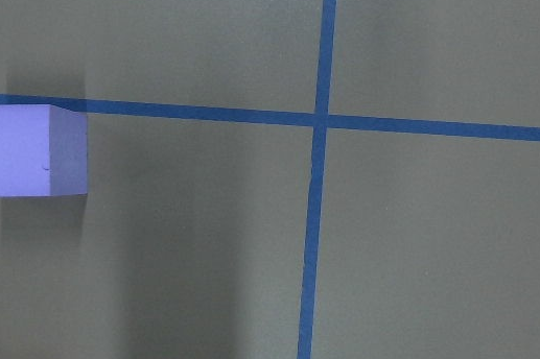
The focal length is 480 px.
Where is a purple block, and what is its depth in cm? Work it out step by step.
Location: (23, 150)
Edges: (22, 104), (22, 196)
Span in the image = 196 - 104 = 92 px
True span ≈ 6.0 cm
Distance from the camera = focal length × true span / span in the image = 480 × 6.0 / 92 = 31.3 cm
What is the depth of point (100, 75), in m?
0.375
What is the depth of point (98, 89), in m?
0.374
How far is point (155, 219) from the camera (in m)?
0.372
